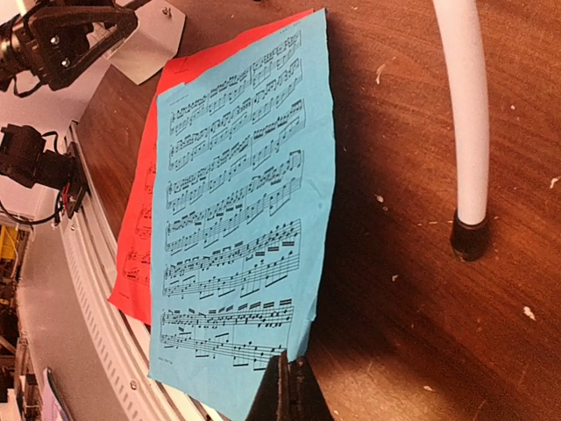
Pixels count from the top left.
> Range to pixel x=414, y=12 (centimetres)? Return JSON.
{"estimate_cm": 17.5}
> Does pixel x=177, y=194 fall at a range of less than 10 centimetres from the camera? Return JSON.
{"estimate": false}
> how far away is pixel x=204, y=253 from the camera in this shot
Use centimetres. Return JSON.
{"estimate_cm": 20.5}
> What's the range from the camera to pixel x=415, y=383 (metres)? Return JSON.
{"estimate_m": 0.127}
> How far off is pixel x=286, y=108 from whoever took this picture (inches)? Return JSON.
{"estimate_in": 7.5}
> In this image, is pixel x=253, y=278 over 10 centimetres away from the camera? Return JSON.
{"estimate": true}
